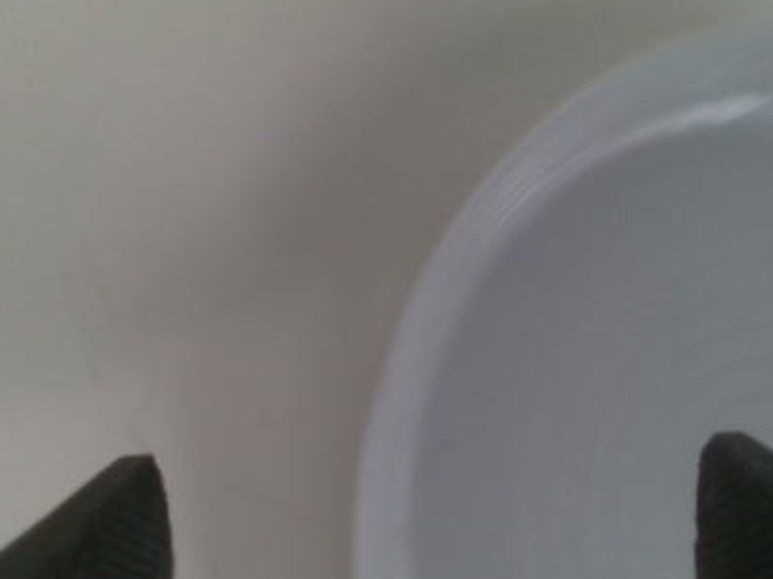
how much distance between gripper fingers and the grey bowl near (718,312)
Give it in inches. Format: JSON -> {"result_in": 3.9}
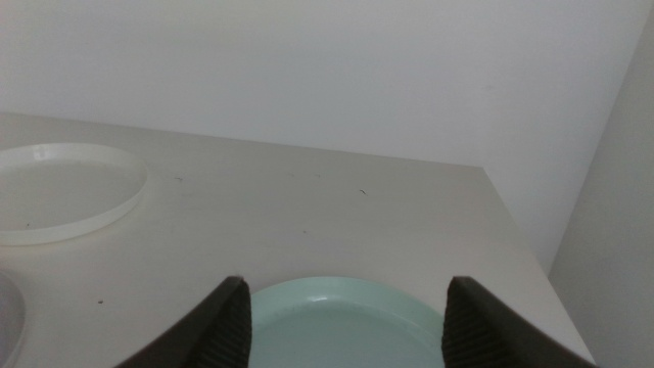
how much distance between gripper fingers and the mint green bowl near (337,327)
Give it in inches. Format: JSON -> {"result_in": 9.2}
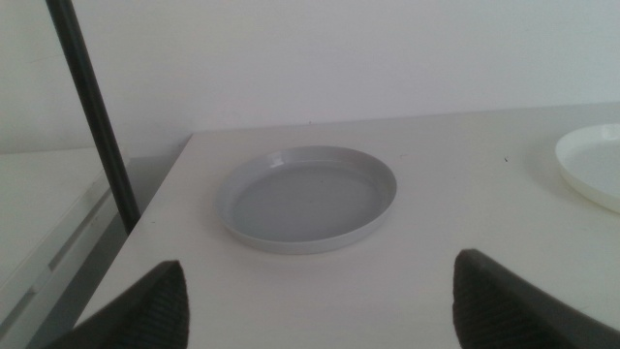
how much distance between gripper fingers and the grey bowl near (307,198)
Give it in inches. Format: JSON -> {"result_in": 14.0}
